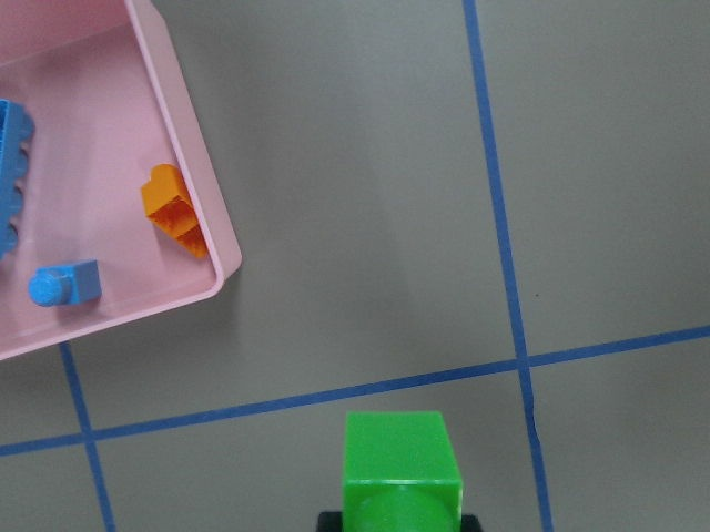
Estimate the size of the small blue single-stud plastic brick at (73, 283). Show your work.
True size ≈ 5.7 cm
Edges: (29, 290), (99, 279)
Size in the image = √((99 − 29)² + (290 − 279)²) = 71 px
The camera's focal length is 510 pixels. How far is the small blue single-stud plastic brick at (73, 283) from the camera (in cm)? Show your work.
Depth = focal length × true size ÷ size in the image = 510 × 5.7 ÷ 71 = 40.9 cm
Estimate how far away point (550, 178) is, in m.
0.431
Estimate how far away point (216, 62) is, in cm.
42.7
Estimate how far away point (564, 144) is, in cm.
42.9
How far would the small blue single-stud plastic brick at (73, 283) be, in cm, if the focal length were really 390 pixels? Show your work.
Depth = focal length × true size ÷ size in the image = 390 × 5.7 ÷ 71 = 31.3 cm
